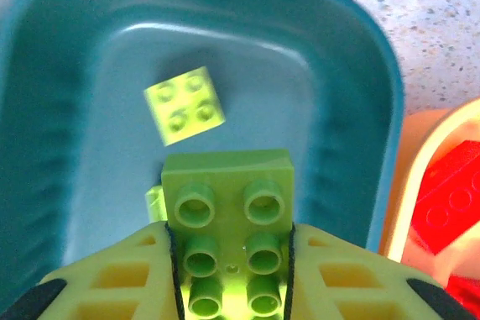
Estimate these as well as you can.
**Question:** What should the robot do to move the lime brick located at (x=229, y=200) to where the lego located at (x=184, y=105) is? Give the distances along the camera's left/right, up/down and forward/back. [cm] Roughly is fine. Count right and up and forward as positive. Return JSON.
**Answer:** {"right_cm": -2, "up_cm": 3, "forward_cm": 10}

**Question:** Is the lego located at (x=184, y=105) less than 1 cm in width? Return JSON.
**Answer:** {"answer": false}

